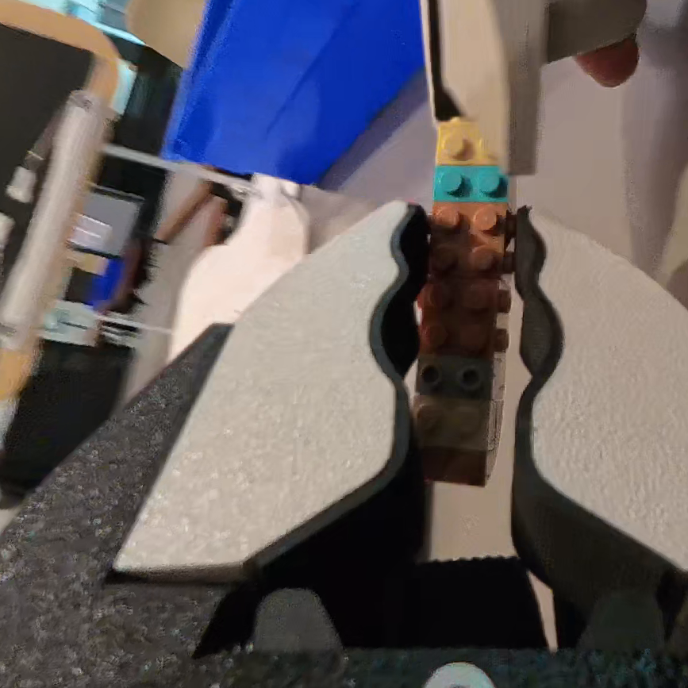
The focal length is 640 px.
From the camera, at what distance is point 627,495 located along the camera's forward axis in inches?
2.63

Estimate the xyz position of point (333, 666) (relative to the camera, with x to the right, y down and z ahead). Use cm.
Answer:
(0.0, 2.5, 5.6)

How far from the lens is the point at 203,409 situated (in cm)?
8.5

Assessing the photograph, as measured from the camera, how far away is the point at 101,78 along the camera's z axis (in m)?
0.570

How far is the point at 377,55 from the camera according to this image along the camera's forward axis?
0.336 meters

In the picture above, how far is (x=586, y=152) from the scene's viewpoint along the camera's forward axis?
19.7 centimetres

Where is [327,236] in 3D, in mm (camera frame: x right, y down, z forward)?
(-4, -76, 430)

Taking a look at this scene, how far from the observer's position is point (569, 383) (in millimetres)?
80

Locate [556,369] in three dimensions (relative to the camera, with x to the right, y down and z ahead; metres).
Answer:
(0.029, 0.003, 0.082)

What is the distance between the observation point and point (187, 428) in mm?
83

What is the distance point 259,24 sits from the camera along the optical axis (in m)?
0.315

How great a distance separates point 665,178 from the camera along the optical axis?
0.535ft
